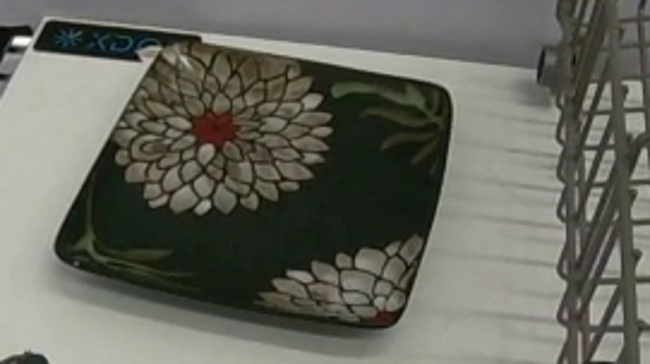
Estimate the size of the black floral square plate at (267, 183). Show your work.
True size ≈ 19.3 cm
Edges: (101, 153), (432, 213)
Apparent size = √((432 − 101)² + (213 − 153)²) = 336 px
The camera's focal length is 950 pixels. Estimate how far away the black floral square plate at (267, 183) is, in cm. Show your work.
Depth = focal length × true size / apparent size = 950 × 19.3 / 336 = 54.6 cm
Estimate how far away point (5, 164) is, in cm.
56.7
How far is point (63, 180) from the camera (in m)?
0.560
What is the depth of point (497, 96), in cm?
61.6
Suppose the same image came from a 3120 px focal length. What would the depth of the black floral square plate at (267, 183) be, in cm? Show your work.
Depth = focal length × true size / apparent size = 3120 × 19.3 / 336 = 179.2 cm
